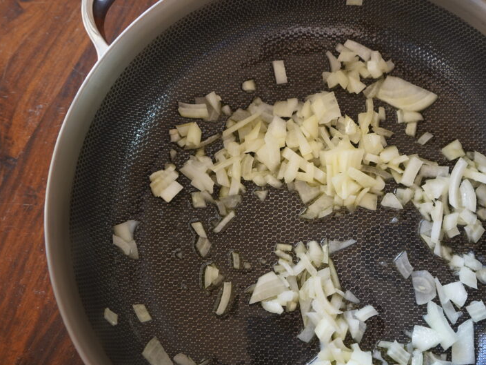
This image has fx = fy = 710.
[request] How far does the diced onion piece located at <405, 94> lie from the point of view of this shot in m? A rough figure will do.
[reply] 0.42 m
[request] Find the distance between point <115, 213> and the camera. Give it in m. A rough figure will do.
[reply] 0.42 m
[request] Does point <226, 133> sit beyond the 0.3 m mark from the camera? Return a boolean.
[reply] true
